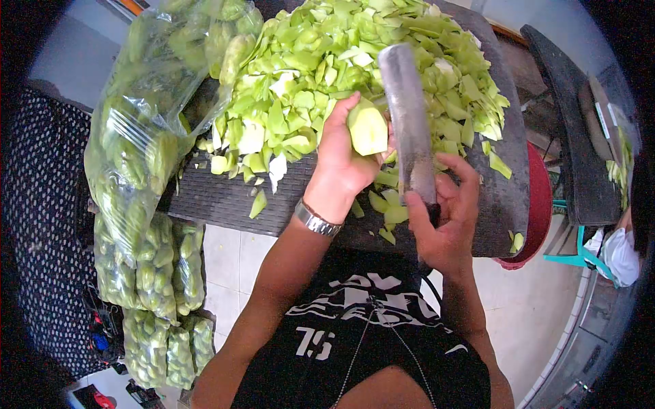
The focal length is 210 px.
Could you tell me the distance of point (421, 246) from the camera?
0.695 ft

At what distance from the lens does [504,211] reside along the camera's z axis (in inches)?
12.32

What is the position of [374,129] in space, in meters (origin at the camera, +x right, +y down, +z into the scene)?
(0.059, -0.090, 0.242)

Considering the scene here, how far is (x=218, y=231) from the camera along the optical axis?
113.3 cm

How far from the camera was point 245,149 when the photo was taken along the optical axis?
38.0 centimetres

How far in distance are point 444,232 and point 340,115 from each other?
189mm

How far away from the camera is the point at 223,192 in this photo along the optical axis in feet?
1.276

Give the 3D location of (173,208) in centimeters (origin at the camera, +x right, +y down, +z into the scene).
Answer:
(-36.2, 1.2, 40.3)

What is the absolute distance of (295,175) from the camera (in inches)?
14.89

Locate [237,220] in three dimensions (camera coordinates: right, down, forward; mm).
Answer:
(-172, 33, 384)

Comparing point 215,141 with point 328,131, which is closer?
point 328,131

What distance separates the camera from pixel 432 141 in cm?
33.3

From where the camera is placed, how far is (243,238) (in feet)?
3.736

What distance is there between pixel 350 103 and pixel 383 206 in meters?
0.177

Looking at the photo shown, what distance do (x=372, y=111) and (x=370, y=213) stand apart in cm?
17.5

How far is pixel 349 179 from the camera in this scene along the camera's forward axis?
0.834 ft

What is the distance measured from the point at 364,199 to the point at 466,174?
19.7 centimetres

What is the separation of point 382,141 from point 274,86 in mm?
229

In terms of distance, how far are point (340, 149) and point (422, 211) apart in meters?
0.119
